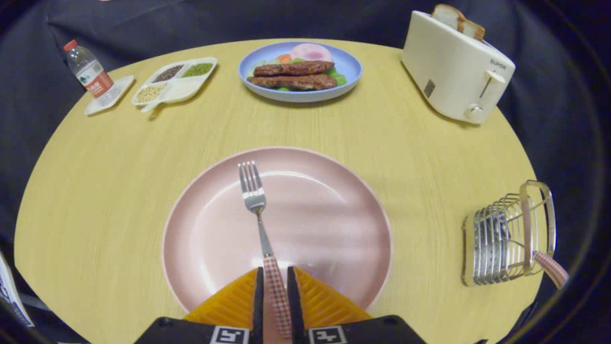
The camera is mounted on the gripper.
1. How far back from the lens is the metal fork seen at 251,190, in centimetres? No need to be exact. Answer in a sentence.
The depth of the metal fork seen at 251,190 is 22 centimetres.
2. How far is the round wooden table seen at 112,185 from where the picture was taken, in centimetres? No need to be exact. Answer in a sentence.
In camera coordinates, the round wooden table seen at 112,185 has a depth of 22 centimetres.
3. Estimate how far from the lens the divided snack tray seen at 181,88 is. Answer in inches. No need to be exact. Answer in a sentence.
From the viewpoint of this photo, the divided snack tray seen at 181,88 is 12 inches away.
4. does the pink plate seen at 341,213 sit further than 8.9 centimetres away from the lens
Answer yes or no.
yes
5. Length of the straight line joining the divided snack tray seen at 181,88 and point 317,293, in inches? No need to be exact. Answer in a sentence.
The estimated distance from point 317,293 to the divided snack tray seen at 181,88 is 15 inches.
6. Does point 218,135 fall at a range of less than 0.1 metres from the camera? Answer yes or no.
no
